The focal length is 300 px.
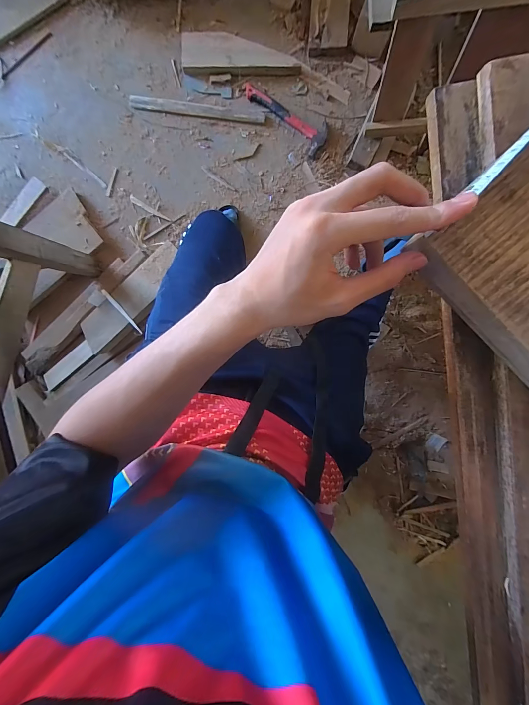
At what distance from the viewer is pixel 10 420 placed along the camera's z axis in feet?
3.820

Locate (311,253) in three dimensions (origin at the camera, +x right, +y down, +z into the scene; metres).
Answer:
(0.030, -0.061, 0.187)

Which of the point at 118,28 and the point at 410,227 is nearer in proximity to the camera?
the point at 410,227

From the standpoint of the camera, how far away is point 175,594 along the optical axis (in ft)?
0.665

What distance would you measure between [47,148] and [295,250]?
4.786 ft

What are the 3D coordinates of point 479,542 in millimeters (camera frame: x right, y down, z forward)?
(204, 180, 286)

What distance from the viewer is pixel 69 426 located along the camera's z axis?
0.279 meters

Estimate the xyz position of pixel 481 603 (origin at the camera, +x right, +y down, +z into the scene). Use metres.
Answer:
(0.210, 0.244, 0.293)

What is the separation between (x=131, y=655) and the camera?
16.0 cm

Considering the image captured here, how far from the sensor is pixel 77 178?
1141 mm

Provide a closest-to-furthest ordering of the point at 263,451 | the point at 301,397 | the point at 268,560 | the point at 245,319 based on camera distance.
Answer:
the point at 245,319 < the point at 268,560 < the point at 263,451 < the point at 301,397

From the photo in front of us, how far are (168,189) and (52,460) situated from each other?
114.2 centimetres

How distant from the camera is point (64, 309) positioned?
1148 millimetres

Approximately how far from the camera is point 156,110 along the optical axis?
1.122 m

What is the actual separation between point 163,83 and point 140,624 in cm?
152.2

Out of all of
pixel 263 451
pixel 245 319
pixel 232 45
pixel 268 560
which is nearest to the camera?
pixel 245 319

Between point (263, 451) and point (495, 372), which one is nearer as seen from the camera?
point (495, 372)

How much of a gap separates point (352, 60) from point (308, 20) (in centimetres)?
20.7

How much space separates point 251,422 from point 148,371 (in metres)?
0.191

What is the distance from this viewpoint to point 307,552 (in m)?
0.275

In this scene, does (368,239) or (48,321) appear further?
(48,321)

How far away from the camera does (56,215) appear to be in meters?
1.116

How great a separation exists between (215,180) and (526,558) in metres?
1.256
